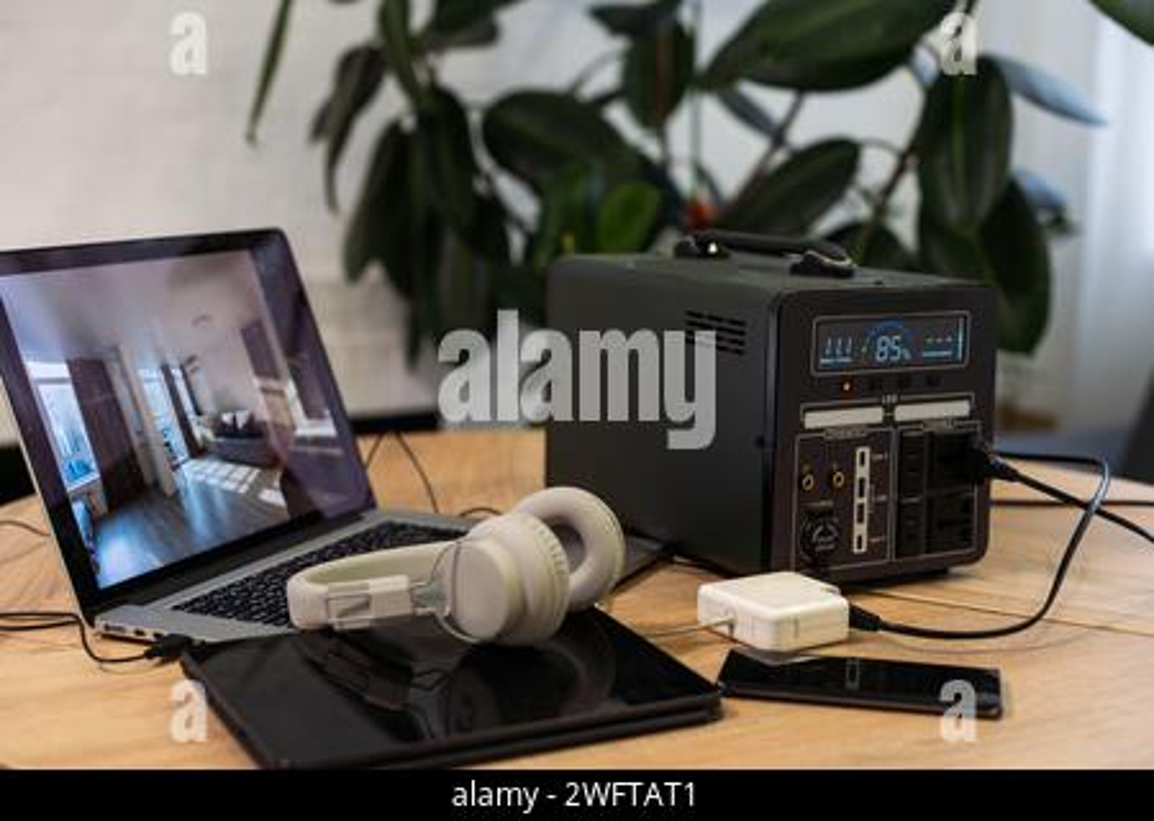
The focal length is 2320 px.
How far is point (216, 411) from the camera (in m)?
1.361
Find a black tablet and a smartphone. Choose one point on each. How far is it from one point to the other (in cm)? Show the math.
Black tablet: pixel (444, 694), depth ≈ 112.0 cm
Smartphone: pixel (862, 683), depth ≈ 115.6 cm
Offset across the image ≈ 20.6 cm
Depth offset = 115.6 - 112.0 = 3.6 cm
Distance = √(offset across the image² + depth offset²) = √(20.6² + 3.6²) = 20.9 cm
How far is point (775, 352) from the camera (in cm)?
126.0
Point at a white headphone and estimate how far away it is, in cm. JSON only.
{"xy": [478, 573], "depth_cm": 114.8}
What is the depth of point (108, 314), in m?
1.307
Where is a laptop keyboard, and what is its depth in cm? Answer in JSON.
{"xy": [275, 578], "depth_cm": 131.3}
